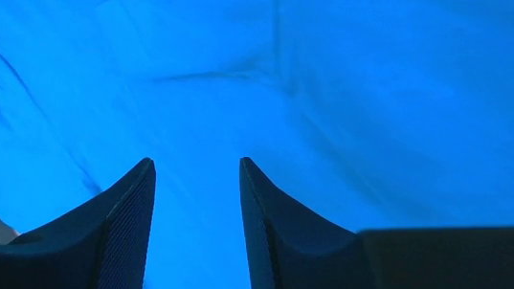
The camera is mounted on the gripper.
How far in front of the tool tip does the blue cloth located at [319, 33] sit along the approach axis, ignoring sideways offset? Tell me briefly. 0.060 m.
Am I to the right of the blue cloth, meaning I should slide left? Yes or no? no
